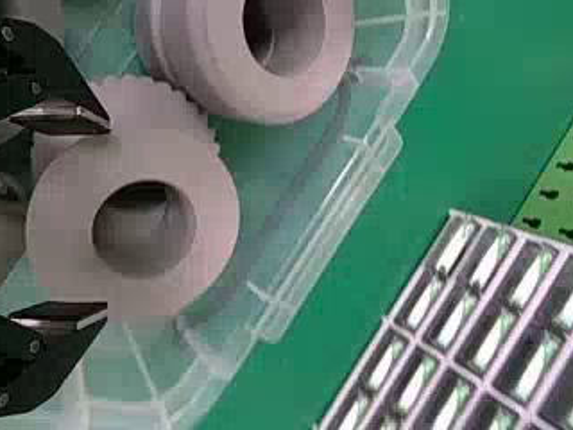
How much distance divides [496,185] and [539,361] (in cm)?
26.1

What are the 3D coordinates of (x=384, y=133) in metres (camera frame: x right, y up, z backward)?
(0.052, 0.043, -0.208)

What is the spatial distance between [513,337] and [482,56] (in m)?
0.313

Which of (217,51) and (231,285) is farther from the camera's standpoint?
(231,285)

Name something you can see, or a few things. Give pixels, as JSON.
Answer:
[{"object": "plain-rimmed gray ring", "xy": [61, 223]}, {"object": "stepped gray ring", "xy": [206, 68]}]

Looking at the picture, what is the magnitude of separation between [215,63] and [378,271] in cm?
34.3

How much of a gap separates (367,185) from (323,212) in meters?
0.035

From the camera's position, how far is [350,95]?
23.0 cm

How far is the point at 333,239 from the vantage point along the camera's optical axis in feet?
0.688

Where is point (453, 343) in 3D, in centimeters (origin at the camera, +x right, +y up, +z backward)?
(18.0, -13.8, -41.9)

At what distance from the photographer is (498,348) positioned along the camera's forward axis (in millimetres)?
389

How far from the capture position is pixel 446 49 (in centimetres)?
41.9

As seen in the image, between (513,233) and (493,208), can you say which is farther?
(493,208)

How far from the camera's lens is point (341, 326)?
1.478 feet

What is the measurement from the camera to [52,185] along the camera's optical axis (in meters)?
0.157

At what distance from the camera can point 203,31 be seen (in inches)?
6.85

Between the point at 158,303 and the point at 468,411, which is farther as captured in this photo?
the point at 468,411

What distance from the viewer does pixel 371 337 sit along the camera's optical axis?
488 millimetres
